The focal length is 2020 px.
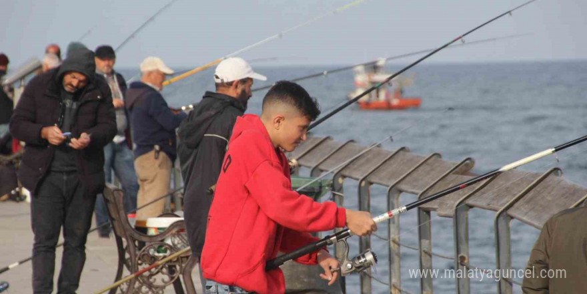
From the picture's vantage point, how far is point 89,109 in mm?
12312

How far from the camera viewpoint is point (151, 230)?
520 inches

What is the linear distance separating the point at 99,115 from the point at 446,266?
1643cm

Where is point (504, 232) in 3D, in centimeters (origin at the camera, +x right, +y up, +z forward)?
(90, -36, 862)

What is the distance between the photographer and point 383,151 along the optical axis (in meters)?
13.2

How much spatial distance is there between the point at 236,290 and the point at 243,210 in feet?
1.16

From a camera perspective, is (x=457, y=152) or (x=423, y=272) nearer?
(x=423, y=272)

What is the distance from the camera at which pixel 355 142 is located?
587 inches

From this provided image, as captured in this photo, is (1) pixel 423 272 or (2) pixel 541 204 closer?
(2) pixel 541 204

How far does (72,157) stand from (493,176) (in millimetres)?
3966

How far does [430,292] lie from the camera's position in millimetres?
10617

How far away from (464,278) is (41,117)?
3587 mm

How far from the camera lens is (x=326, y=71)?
14961 millimetres

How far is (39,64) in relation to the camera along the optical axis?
2483 cm

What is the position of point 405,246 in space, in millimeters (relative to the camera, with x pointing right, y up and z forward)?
(607, -535, 10891)

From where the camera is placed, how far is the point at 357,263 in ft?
26.0

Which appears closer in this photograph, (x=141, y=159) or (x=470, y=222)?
(x=141, y=159)

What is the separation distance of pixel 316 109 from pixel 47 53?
15123 millimetres

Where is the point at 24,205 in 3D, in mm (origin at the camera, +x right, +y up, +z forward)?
(-3161, -685, 23687)

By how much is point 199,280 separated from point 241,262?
284 inches

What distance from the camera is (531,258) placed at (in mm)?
7477

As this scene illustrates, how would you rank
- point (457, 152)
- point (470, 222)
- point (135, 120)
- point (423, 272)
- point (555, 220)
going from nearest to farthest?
point (555, 220)
point (423, 272)
point (135, 120)
point (470, 222)
point (457, 152)

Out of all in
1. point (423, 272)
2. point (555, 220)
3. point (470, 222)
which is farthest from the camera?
point (470, 222)
